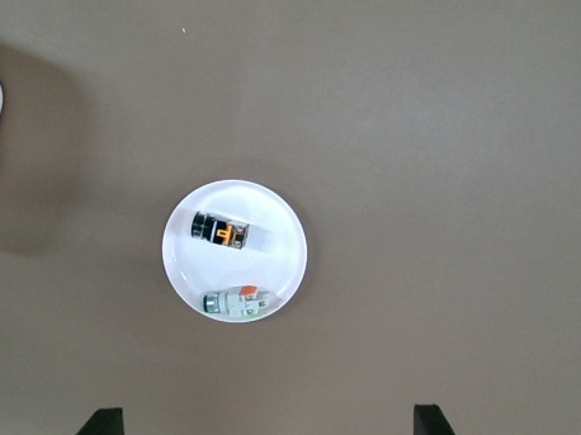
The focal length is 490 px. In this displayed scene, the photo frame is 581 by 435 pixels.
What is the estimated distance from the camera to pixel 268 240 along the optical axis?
0.63m

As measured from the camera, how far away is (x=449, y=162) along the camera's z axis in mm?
608

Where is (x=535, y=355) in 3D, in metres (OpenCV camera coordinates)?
(0.323, 0.182, 0.630)

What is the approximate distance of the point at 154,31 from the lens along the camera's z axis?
61.5 cm

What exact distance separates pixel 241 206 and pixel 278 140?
3.74 inches

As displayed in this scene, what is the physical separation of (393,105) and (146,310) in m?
0.42

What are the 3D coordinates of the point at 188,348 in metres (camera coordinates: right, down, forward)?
(-0.139, 0.178, 0.663)

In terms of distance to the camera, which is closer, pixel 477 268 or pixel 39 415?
pixel 477 268

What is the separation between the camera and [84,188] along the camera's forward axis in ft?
2.12

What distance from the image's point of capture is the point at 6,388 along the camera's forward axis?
69.1 centimetres

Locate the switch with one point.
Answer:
(218,230)

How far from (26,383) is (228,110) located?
477 millimetres

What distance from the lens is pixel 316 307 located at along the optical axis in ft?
2.11

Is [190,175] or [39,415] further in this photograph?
[39,415]

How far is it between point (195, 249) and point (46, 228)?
0.673 ft

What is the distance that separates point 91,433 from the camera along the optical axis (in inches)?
5.10

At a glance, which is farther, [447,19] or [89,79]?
[89,79]

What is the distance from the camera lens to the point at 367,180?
0.62 meters
